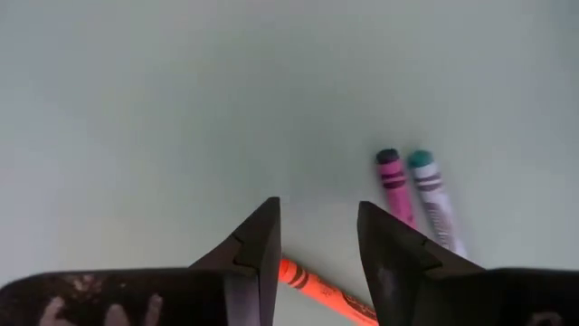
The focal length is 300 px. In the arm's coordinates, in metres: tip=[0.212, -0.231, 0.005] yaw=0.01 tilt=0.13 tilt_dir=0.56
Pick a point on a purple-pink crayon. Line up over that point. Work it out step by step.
Purple-pink crayon: pixel (396, 185)
Where the gripper would land: (313, 196)
Error right in the picture ≈ 0.035 m
Error up in the picture ≈ 0.005 m
Picture right, in the arm's axes = (cos(yaw), sin(yaw)) = (cos(0.01), sin(0.01)) = (1.000, 0.010)
Picture up, in the arm's axes = (-sin(yaw), cos(yaw)) = (-0.010, 1.000)
Move = error right · picture right + error up · picture up = 0.035 · (1.000, 0.010) + 0.005 · (-0.010, 1.000) = (0.035, 0.005) m
New position = tip + move = (0.212, -0.231) + (0.035, 0.005) = (0.247, -0.226) m
Length of the move = √(0.035² + 0.005²) = 0.035 m
Lined up before the move (within 0.02 m)? 0.035 ≥ 0.02, so no
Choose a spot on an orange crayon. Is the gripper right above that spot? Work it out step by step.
Orange crayon: pixel (318, 290)
Where the gripper would land: (313, 196)
Error right in the picture ≈ 0.003 m
Error up in the picture ≈ -0.047 m
Picture right, in the arm's axes = (cos(yaw), sin(yaw)) = (cos(0.01), sin(0.01)) = (1.000, 0.010)
Picture up, in the arm's axes = (-sin(yaw), cos(yaw)) = (-0.010, 1.000)
Move = error right · picture right + error up · picture up = 0.003 · (1.000, 0.010) + (-0.047) · (-0.010, 1.000) = (0.003, -0.047) m
New position = tip + move = (0.212, -0.231) + (0.003, -0.047) = (0.215, -0.278) m
Length of the move = √(0.003² + (-0.047)²) = 0.047 m
Lined up (within 0.02 m)? 0.047 ≥ 0.02, so no
